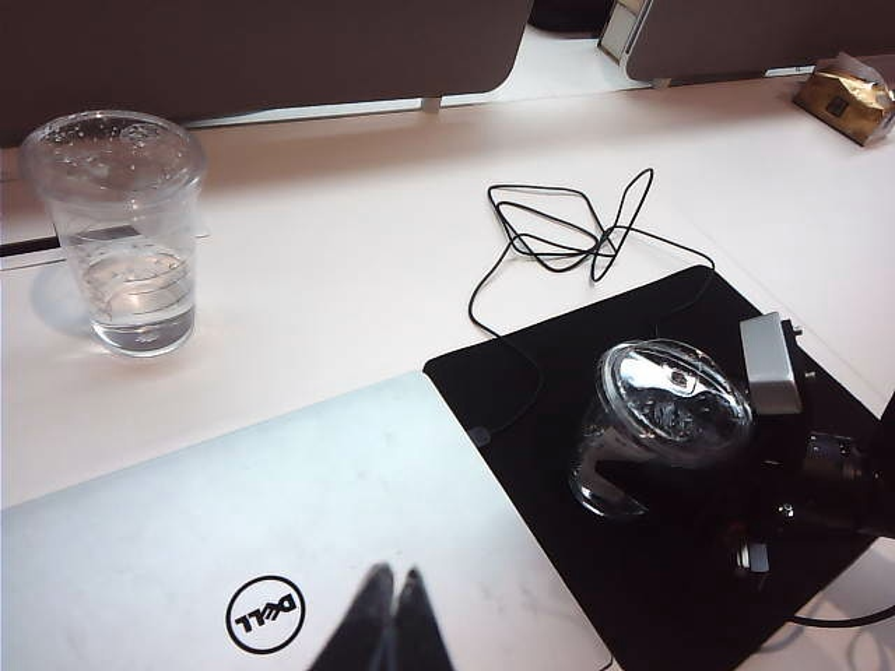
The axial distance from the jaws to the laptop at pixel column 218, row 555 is 185 millimetres.
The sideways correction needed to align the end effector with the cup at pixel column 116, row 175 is 184 millimetres to the left.
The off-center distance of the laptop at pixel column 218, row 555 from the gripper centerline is 126 millimetres to the left.
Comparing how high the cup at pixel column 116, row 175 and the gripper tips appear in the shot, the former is higher.
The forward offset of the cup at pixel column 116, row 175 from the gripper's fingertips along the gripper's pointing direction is 288 millimetres.
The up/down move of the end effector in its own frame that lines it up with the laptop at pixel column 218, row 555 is 198 millimetres down.
